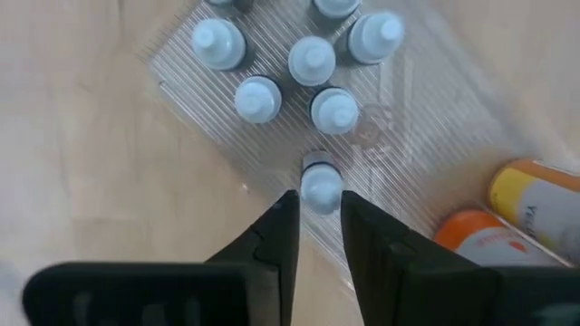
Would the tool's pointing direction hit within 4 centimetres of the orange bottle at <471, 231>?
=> No
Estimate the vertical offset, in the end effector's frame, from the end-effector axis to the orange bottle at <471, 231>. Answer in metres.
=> 0.022 down
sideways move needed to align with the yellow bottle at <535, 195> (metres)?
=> 0.094 right
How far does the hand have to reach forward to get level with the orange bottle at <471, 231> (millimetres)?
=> 22
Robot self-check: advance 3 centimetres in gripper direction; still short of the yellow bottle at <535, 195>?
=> No
